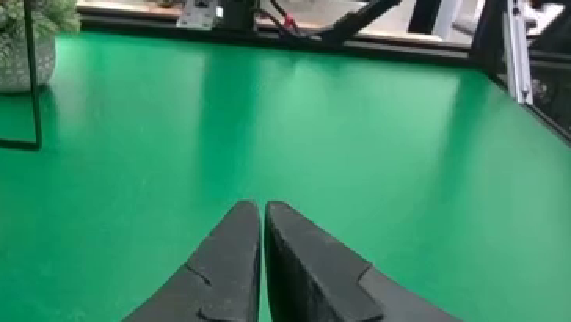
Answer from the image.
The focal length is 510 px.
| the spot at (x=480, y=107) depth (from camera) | 64.5 centimetres |
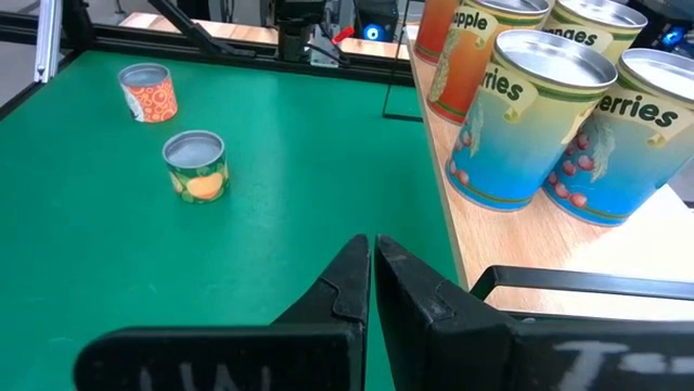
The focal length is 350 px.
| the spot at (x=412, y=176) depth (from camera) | 48.0 centimetres |
